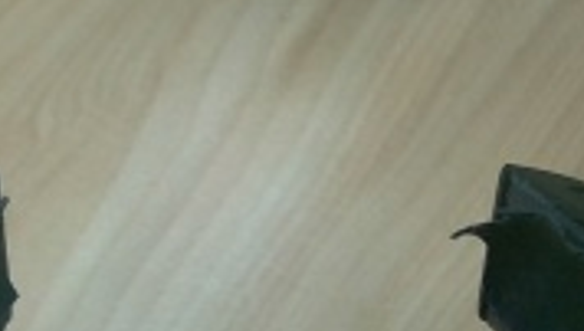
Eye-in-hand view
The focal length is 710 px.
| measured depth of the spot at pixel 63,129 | 0.230 metres. |
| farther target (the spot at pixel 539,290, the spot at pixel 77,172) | The spot at pixel 77,172. |
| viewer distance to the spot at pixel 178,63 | 0.245 metres. |
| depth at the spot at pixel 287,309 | 0.189 metres. |
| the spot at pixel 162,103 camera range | 0.235 metres. |
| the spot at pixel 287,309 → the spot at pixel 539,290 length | 0.103 metres. |
